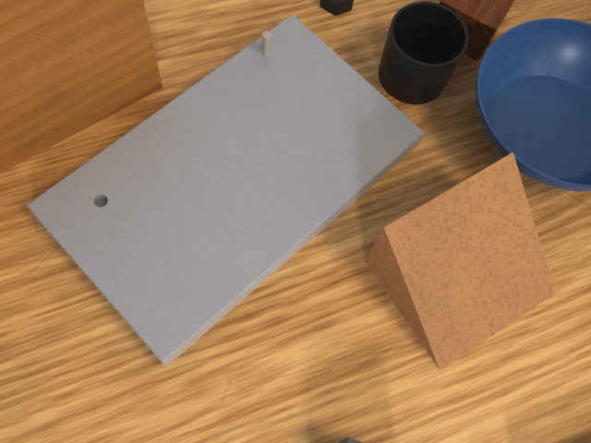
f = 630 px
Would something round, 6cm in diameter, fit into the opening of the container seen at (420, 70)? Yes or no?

No

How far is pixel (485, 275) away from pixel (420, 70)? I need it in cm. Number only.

9

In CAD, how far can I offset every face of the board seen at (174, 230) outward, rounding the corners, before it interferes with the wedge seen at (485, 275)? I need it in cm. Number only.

2

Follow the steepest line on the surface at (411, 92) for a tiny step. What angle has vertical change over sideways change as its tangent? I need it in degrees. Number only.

88

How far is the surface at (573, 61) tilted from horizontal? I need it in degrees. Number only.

50

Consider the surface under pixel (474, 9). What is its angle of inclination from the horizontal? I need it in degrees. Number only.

0

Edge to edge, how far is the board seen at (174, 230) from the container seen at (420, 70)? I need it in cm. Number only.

1

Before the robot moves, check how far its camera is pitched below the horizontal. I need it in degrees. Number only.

68

